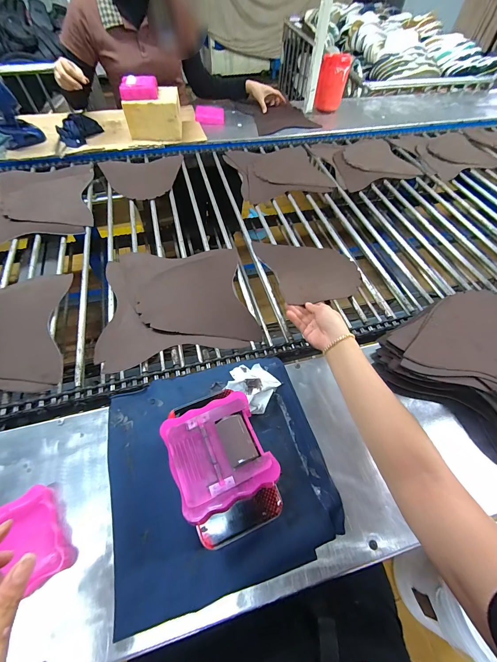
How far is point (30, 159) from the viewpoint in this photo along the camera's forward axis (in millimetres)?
903

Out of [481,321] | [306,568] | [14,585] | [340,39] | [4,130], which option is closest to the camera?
[14,585]

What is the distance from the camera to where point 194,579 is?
0.339 metres

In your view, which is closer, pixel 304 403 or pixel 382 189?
pixel 304 403

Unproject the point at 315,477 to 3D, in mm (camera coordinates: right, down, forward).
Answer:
(98, 214, 417)

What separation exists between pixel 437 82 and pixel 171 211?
1558mm

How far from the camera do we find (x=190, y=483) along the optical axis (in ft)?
0.969

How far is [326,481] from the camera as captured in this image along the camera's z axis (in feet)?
1.353

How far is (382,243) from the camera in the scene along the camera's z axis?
750mm

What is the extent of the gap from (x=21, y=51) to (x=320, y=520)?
1989 millimetres

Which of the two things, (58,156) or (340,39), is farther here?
(340,39)

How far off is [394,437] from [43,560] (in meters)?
0.467

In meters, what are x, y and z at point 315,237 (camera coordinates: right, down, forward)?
(0.176, -0.248, 0.758)

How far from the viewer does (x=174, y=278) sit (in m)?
0.632

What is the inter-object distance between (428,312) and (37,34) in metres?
1.892

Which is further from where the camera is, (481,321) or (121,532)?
(481,321)

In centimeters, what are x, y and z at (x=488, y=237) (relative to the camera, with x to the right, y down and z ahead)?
(64.6, -25.2, 76.8)

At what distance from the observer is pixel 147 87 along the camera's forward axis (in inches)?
34.98

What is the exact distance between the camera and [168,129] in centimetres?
94.2

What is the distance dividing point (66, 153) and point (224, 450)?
3.517 ft

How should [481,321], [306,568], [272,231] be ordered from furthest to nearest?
[272,231] → [481,321] → [306,568]

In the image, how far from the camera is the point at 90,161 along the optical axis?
2.989ft

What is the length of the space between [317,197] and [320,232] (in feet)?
0.586
